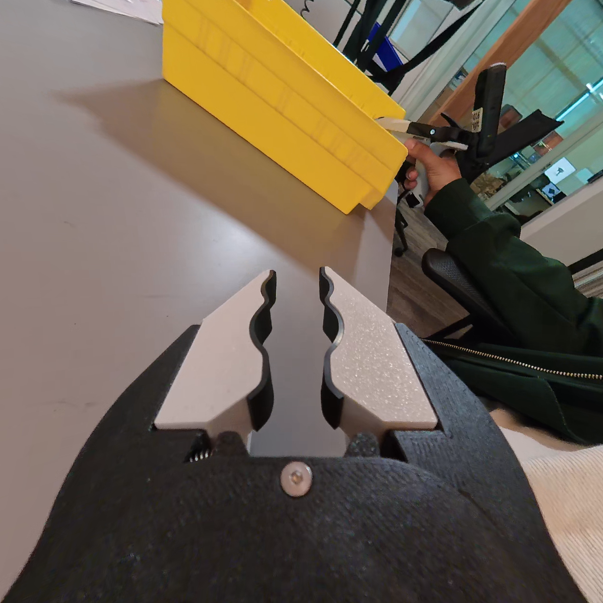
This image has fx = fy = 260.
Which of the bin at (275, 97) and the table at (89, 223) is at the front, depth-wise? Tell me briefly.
Looks like the table.
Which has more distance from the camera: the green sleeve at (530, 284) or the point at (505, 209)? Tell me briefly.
It would be the point at (505, 209).
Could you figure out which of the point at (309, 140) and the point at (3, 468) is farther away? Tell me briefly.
It's the point at (309, 140).
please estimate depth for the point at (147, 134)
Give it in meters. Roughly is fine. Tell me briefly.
0.23 m, roughly.
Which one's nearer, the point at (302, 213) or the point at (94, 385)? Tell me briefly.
The point at (94, 385), I think.
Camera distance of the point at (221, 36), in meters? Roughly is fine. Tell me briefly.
0.25 m.
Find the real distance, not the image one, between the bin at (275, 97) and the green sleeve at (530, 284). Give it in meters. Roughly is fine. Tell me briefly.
That's roughly 0.39 m.
